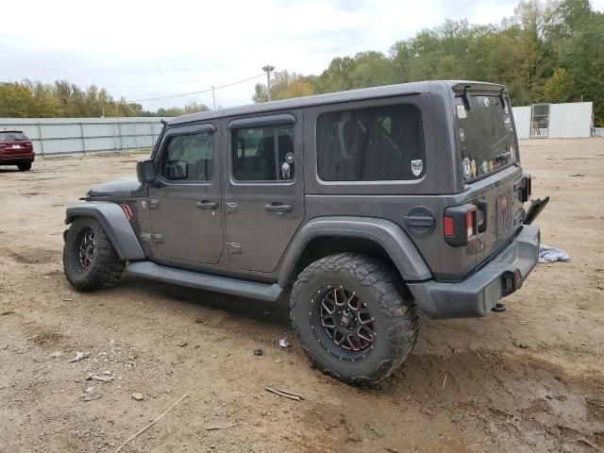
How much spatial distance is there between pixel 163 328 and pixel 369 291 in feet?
6.89

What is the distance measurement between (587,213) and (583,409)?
636 centimetres

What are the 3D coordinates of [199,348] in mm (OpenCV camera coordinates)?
(-806, 962, 3992)

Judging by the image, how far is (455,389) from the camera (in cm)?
333

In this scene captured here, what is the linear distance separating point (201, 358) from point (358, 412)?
4.37ft

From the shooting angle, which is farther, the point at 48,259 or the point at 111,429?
the point at 48,259

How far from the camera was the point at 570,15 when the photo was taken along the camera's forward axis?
2596 inches

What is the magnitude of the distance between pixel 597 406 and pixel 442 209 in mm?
1541

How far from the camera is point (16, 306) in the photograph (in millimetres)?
5023

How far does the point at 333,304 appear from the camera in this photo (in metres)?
3.45

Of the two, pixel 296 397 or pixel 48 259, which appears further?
pixel 48 259

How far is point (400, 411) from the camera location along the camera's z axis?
3102 mm

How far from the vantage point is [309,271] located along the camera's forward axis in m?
3.45

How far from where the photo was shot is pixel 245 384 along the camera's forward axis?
11.3ft

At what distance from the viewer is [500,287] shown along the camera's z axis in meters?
3.24

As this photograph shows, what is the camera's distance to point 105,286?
5.30m

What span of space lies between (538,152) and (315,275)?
75.5ft

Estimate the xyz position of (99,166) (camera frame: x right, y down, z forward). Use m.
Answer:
(-9.34, -2.76, 23.39)

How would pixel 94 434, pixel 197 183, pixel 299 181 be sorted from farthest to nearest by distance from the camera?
pixel 197 183 → pixel 299 181 → pixel 94 434

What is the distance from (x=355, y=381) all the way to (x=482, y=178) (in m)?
1.59

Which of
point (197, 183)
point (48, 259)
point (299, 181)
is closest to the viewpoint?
point (299, 181)

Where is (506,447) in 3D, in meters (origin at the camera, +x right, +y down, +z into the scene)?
(1.10, 1.19, 2.73)

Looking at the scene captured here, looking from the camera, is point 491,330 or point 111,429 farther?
point 491,330
